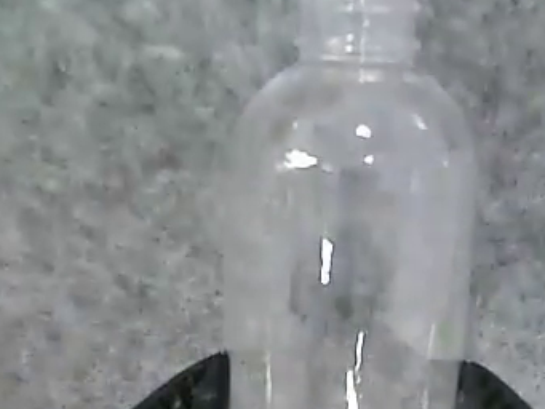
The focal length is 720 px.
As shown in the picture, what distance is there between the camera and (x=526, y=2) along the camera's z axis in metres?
0.134

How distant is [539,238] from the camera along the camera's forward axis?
0.143 metres

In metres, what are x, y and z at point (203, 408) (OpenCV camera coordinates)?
(-0.011, 0.033, 0.114)

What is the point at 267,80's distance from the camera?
0.132 meters

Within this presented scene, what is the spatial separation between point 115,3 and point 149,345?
62 millimetres

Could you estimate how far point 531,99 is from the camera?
13.8 centimetres

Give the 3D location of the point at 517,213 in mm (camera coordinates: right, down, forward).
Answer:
(49, 2, 141)

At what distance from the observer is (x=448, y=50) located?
0.135m

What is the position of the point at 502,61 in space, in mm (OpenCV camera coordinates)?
(43, -27, 136)

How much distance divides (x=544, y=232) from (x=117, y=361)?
0.089 meters

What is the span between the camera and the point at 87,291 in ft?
0.450

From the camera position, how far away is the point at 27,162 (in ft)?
0.435

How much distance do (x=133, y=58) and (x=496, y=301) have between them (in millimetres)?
84

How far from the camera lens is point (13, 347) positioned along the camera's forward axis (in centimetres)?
13.8

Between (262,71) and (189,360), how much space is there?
57mm

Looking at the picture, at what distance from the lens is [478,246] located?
142mm
